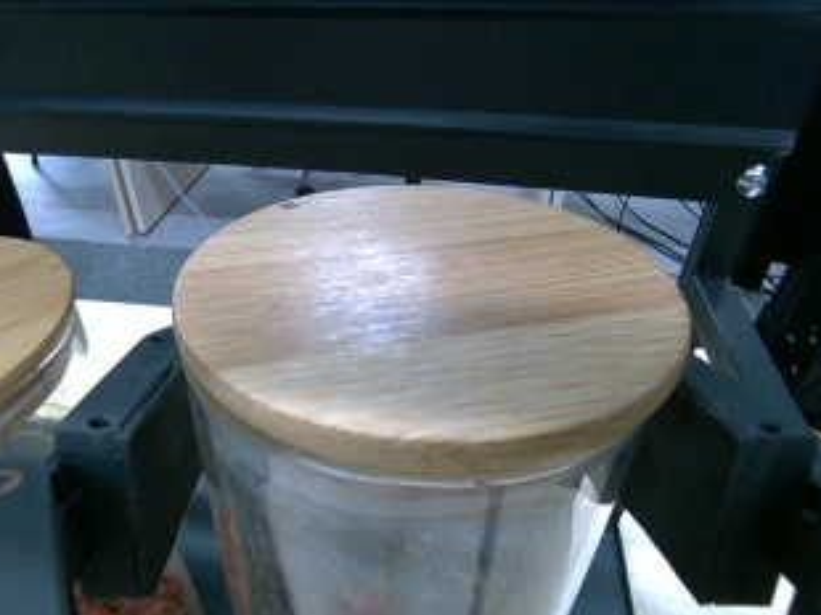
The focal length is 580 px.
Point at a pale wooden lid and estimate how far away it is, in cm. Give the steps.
Position in the image: (435, 330)
Edges: (178, 331), (687, 331)
Size in pixels = 687 − 178 = 509 px
Physical size ≈ 5.5 cm
Distance = focal length × physical size / size in pixels = 580 × 5.5 / 509 = 6.3 cm
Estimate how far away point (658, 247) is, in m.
1.62
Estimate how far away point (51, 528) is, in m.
0.06
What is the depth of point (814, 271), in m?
1.05
